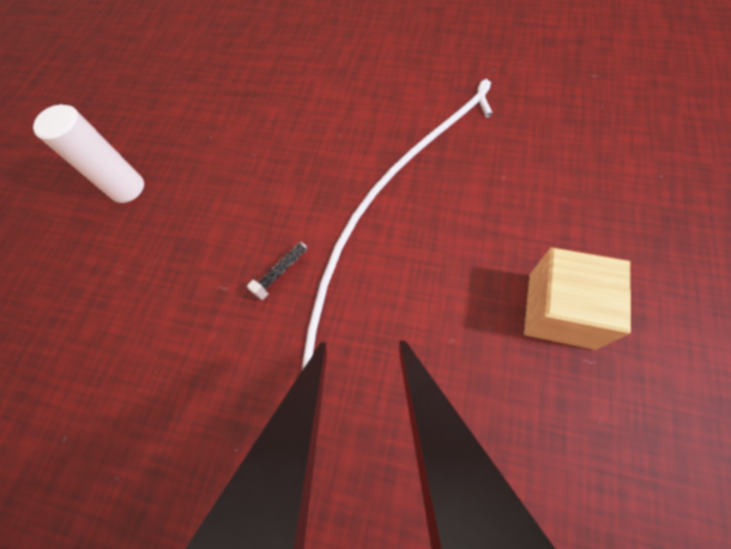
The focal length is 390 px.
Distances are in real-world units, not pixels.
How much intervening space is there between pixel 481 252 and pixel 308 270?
0.08m

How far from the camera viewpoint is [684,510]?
5.44 inches

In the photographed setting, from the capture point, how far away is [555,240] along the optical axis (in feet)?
0.60

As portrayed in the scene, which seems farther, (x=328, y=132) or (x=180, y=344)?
(x=328, y=132)

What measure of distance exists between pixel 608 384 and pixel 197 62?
29.4 cm

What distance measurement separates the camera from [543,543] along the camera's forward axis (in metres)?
0.06

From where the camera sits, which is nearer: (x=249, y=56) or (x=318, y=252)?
(x=318, y=252)

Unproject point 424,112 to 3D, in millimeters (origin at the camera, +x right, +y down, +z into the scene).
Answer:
(34, -93, 222)

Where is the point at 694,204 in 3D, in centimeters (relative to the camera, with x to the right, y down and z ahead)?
(15.7, -3.4, 18.5)

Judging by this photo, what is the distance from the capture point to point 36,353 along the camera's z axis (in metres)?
0.18

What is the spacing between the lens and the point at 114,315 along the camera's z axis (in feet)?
0.61

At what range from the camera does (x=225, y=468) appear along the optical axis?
0.16 m

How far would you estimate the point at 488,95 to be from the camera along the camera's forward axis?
223 mm

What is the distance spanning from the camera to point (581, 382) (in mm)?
158

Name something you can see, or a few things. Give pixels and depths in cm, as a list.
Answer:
- bolt (277, 271): 18.2 cm
- cube (579, 299): 14.2 cm
- cylinder (88, 152): 18.0 cm

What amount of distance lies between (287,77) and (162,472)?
0.22 m

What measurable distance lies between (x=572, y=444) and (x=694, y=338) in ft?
0.23
